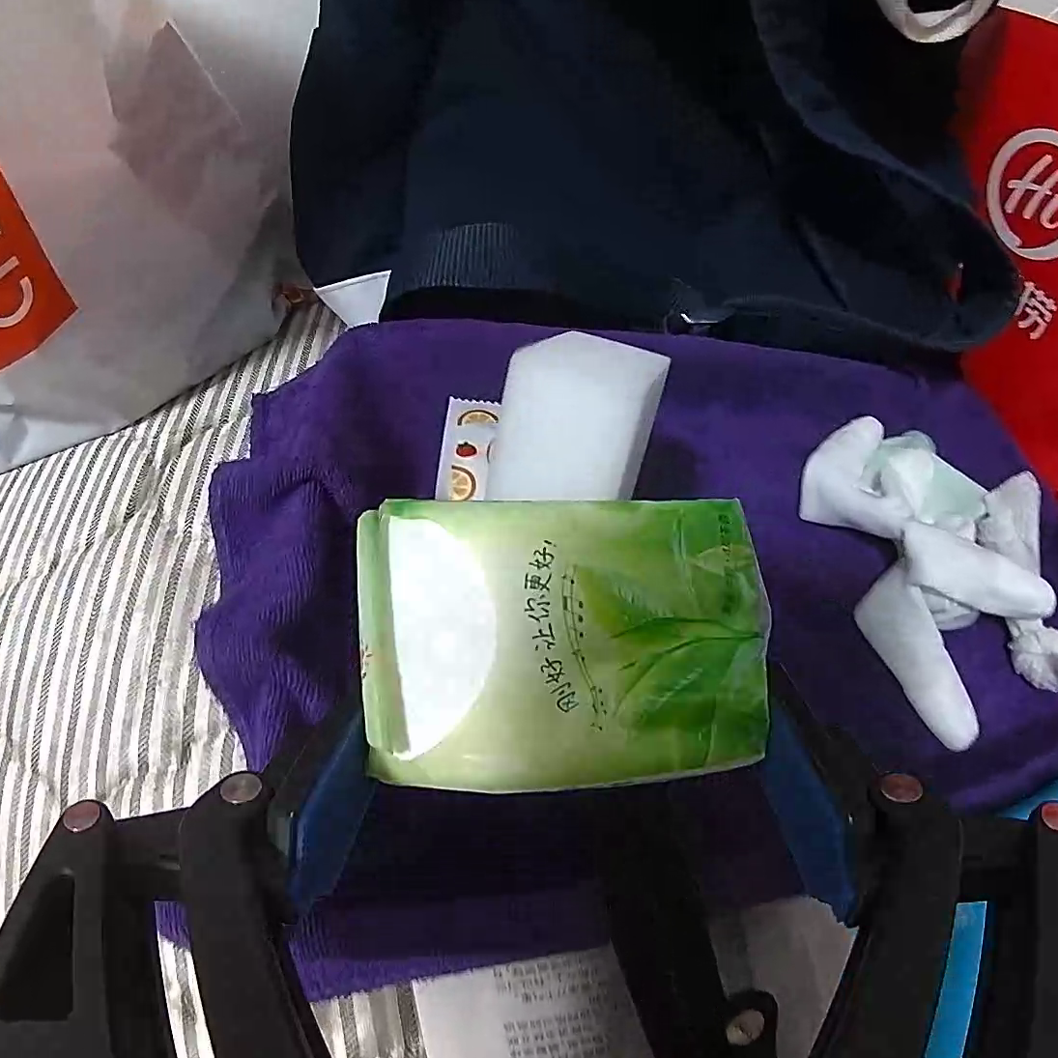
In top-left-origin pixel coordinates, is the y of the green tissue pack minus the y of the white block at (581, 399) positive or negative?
positive
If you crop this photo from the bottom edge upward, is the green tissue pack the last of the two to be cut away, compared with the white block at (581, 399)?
no
